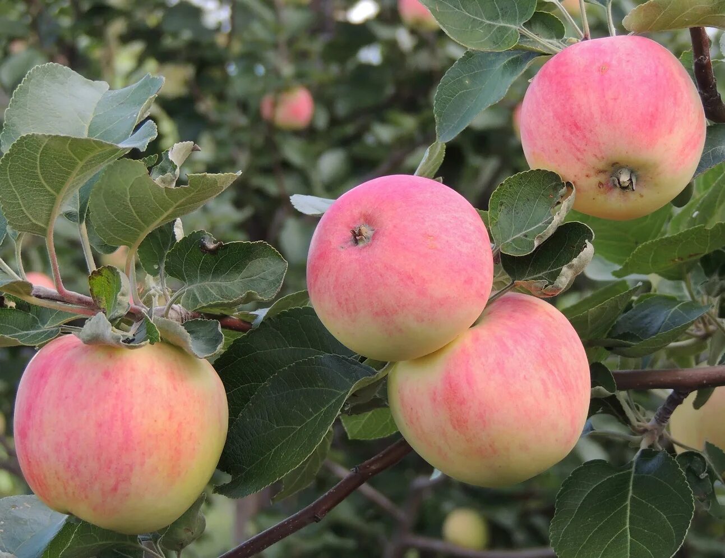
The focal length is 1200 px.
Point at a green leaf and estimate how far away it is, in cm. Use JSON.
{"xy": [287, 420], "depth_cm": 46.0}
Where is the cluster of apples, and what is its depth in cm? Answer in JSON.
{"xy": [431, 340], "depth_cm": 42.6}
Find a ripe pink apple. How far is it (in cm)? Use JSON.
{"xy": [119, 431], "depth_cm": 41.8}
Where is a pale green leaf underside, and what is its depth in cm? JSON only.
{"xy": [146, 201], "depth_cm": 44.3}
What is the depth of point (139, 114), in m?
0.456
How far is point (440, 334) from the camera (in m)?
0.425
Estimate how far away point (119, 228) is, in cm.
45.3
